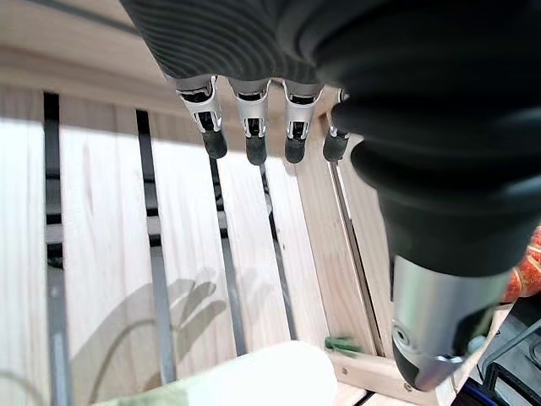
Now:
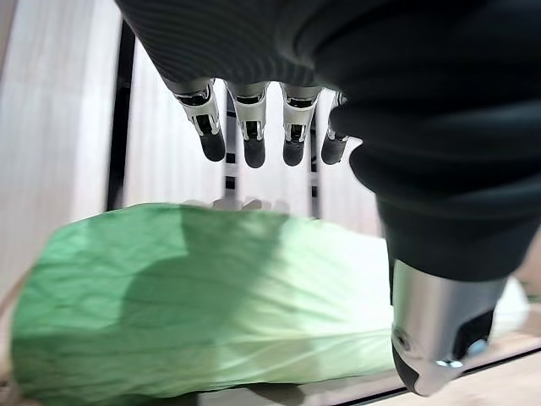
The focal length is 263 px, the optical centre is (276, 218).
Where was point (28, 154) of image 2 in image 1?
out of view
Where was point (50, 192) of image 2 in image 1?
out of view
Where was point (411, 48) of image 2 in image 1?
on the gripper
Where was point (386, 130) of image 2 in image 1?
on the gripper
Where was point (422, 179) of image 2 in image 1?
on the gripper
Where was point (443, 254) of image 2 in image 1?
on the gripper
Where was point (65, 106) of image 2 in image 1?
out of view
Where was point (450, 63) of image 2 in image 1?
on the gripper
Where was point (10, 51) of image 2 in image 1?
out of view
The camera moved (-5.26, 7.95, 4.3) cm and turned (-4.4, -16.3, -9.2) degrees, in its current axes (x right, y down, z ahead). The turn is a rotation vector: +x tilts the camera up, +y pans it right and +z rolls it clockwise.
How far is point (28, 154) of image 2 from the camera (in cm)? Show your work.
Match in image 1: out of view, so can't triangulate
Depth ≈ 17.3 cm
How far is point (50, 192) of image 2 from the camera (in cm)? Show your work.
Match in image 1: out of view, so can't triangulate
Depth ≈ 17.6 cm
